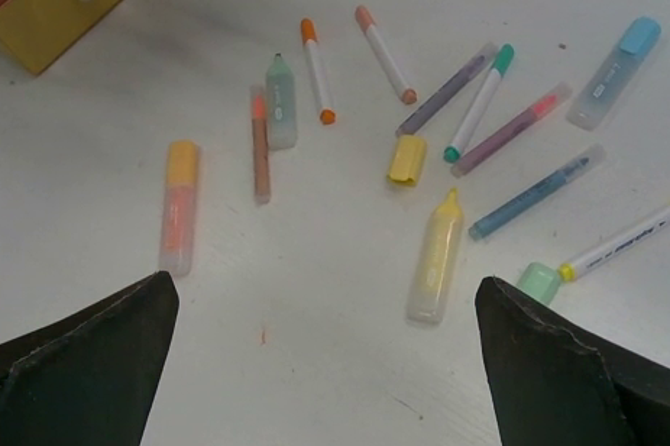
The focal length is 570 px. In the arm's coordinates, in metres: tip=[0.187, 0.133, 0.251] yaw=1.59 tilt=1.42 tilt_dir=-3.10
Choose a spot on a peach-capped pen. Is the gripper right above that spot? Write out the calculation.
Peach-capped pen: pixel (401, 86)
Where the gripper would land: (400, 443)
Gap right in the image ≈ 0.012 m
Gap up in the image ≈ 0.283 m
Image right, in the arm's axes = (cos(yaw), sin(yaw)) = (cos(1.59), sin(1.59)) = (-0.019, 1.000)
Image up, in the arm's axes = (-sin(yaw), cos(yaw)) = (-1.000, -0.019)
Move = gap right · image right + gap up · image up = 0.012 · (-0.019, 1.000) + 0.283 · (-1.000, -0.019) = (-0.283, 0.007) m
Target = tip + move = (0.187, 0.133) + (-0.283, 0.007) = (-0.096, 0.140) m
Length of the move = √((-0.283)² + 0.007²) = 0.283 m
Lined up (within 0.02 m)? 0.283 ≥ 0.02, so no
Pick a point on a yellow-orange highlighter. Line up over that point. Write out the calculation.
Yellow-orange highlighter: pixel (177, 245)
Where the gripper would land: (400, 443)
Gap right in the image ≈ -0.165 m
Gap up in the image ≈ 0.145 m
Image right, in the arm's axes = (cos(yaw), sin(yaw)) = (cos(1.59), sin(1.59)) = (-0.019, 1.000)
Image up, in the arm's axes = (-sin(yaw), cos(yaw)) = (-1.000, -0.019)
Move = gap right · image right + gap up · image up = -0.165 · (-0.019, 1.000) + 0.145 · (-1.000, -0.019) = (-0.142, -0.168) m
Target = tip + move = (0.187, 0.133) + (-0.142, -0.168) = (0.045, -0.035) m
Length of the move = √((-0.142)² + (-0.168)²) = 0.220 m
Lined up to begin with (within 0.02 m)? 0.220 ≥ 0.02, so no
